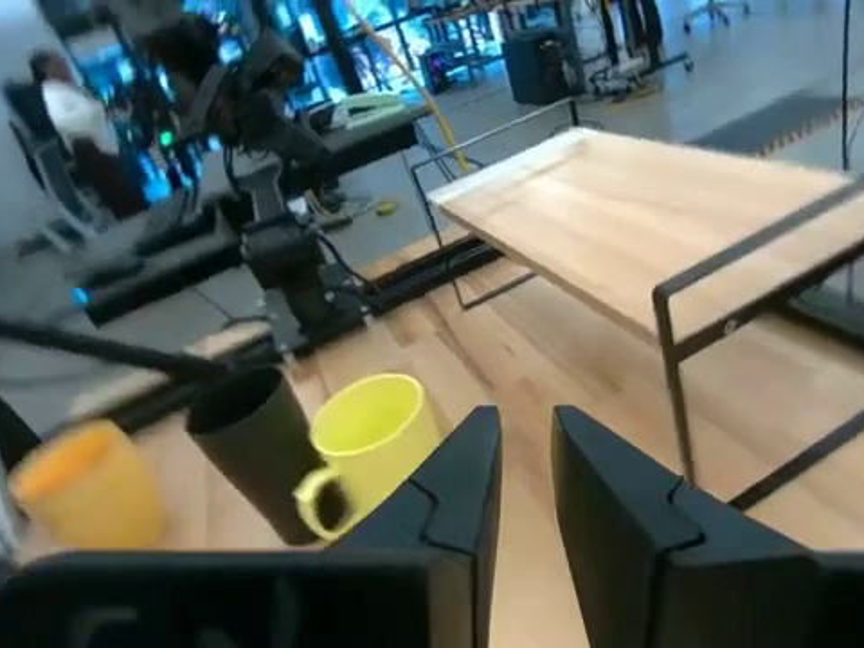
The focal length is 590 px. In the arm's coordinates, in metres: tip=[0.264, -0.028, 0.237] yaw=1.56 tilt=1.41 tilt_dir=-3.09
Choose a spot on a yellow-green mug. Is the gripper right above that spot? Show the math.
Yellow-green mug: pixel (384, 405)
Spot straight below the gripper: below the picture
Error right in the picture ≈ -0.155 m
Error up in the picture ≈ 0.291 m
Picture right, in the arm's axes = (cos(yaw), sin(yaw)) = (cos(1.56), sin(1.56)) = (0.011, 1.000)
Picture up, in the arm's axes = (-sin(yaw), cos(yaw)) = (-1.000, 0.011)
Move = error right × picture right + error up × picture up = -0.155 × (0.011, 1.000) + 0.291 × (-1.000, 0.011) = (-0.293, -0.152) m
New position = tip + move = (0.264, -0.028) + (-0.293, -0.152) = (-0.029, -0.180) m
Length of the move = √((-0.293)² + (-0.152)²) = 0.330 m
Lined up (within 0.02 m)? 0.330 ≥ 0.02, so no
